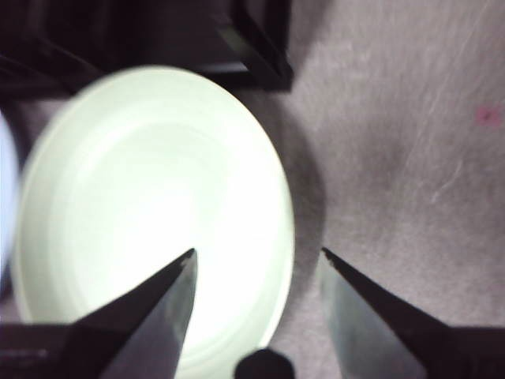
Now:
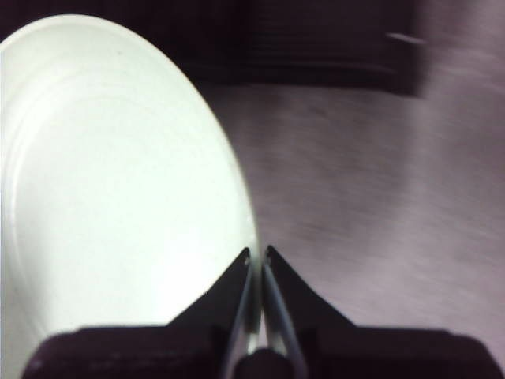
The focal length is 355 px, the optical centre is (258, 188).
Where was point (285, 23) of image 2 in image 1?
[158, 29]
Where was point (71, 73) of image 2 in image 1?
out of view
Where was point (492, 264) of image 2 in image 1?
[369, 253]
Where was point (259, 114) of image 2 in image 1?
hidden
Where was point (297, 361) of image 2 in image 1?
on the gripper
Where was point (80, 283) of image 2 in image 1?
out of view
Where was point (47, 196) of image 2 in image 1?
out of view
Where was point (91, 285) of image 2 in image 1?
out of view
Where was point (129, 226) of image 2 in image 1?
out of view
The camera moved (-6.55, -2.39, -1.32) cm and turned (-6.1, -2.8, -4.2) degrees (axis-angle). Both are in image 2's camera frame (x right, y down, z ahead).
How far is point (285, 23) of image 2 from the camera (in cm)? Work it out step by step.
Match in image 1: (158, 29)
Lens distortion: small
Corrected for the turn = (158, 29) rotated by (6.1, 2.8, 4.2) degrees = (185, -23)
Parallax in x = 185 - 285 = -100 px
Pixels from centre = 185 - 258 = -73 px
Depth = (focal length × move right - pixels from centre × move ahead) / parallax = (355 × (-6.55) - (-73) × (-1.32)) / (-100) = (-2325.25 - 96.36) / (-100) = -2421.61 / (-100) = 24.2 cm
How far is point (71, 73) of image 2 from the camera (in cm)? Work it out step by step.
Match in image 1: out of view, so can't triangulate
Estimated depth ≈ 17.4 cm
